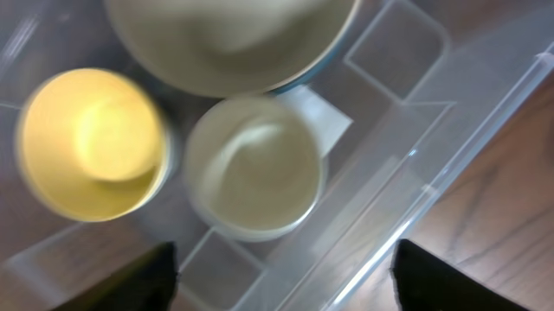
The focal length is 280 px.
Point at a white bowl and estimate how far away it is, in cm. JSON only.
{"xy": [228, 47], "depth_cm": 24.8}
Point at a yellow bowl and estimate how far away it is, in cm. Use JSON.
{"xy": [91, 148], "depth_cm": 26.1}
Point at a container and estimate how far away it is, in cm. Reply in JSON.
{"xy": [435, 70], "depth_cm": 26.1}
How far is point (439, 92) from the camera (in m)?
0.261
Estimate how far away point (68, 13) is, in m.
0.287
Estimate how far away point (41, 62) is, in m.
0.294
